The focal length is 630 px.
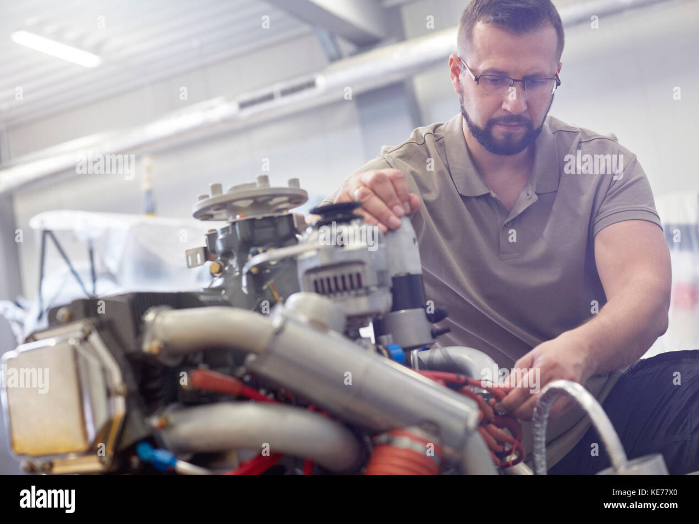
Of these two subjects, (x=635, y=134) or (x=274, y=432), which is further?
(x=635, y=134)

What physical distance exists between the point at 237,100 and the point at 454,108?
5.29ft

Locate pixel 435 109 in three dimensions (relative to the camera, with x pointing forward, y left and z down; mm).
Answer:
(4724, -643, -1147)

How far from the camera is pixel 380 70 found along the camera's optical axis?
4.31m

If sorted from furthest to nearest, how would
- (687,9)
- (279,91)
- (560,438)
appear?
(279,91) → (687,9) → (560,438)

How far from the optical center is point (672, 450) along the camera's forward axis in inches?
37.5

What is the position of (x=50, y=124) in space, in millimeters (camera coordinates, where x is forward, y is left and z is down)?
(6383, 3036, -1396)

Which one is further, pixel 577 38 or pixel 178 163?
pixel 178 163

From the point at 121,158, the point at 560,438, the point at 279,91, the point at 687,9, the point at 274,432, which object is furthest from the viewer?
the point at 121,158

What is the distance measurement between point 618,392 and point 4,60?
5397 millimetres

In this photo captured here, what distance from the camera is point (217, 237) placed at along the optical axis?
2.83 ft

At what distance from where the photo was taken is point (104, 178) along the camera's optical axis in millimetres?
6177

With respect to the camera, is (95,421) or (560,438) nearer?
(95,421)

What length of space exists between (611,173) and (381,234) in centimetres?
73

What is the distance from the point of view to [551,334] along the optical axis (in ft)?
4.18

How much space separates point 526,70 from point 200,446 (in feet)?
3.27

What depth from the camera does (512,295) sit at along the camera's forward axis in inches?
49.7

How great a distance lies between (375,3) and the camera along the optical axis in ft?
15.4

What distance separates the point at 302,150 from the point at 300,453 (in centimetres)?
483

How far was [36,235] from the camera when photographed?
20.6 ft

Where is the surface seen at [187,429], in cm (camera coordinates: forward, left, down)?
(57, 15, 15)

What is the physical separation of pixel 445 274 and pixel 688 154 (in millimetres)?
3175

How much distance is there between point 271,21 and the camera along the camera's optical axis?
196 inches
